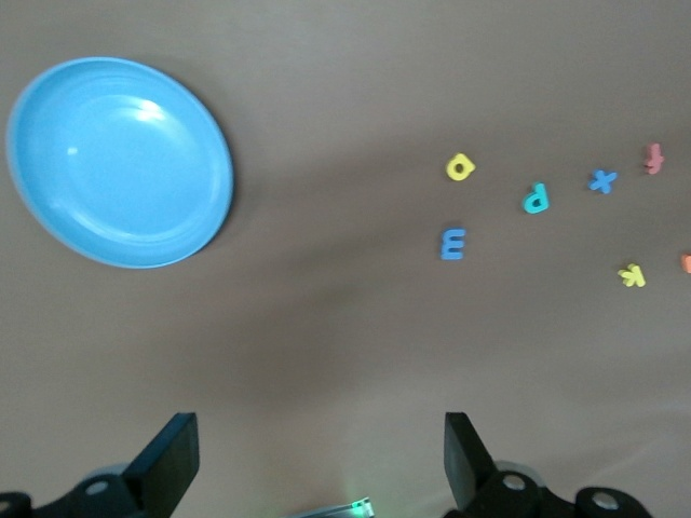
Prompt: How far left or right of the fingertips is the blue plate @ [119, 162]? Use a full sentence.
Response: Relative to the jaws, the side-to-side position of the blue plate is 21.5 cm to the left.

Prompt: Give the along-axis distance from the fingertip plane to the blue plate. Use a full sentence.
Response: Ignoring sideways offset, the blue plate is ahead of the fingertips along the gripper's pointing direction by 25.6 cm.

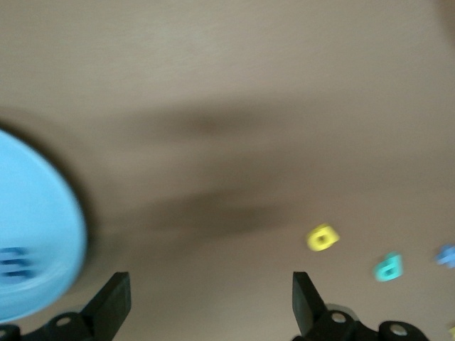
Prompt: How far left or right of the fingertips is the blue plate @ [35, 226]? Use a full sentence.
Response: Relative to the jaws, the side-to-side position of the blue plate @ [35, 226] is 17.1 cm to the left.

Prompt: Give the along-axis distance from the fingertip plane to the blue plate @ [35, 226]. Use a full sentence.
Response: Ignoring sideways offset, the blue plate @ [35, 226] is ahead of the fingertips along the gripper's pointing direction by 9.1 cm.

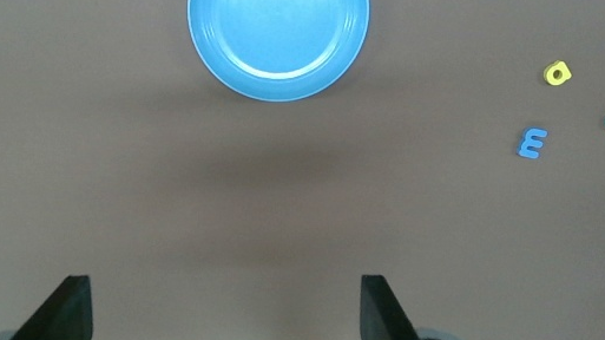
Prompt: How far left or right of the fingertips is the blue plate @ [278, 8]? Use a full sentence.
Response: Relative to the jaws, the side-to-side position of the blue plate @ [278, 8] is 3.5 cm to the right.

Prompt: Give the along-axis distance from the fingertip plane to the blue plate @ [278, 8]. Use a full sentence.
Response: Ignoring sideways offset, the blue plate @ [278, 8] is ahead of the fingertips along the gripper's pointing direction by 36.4 cm.

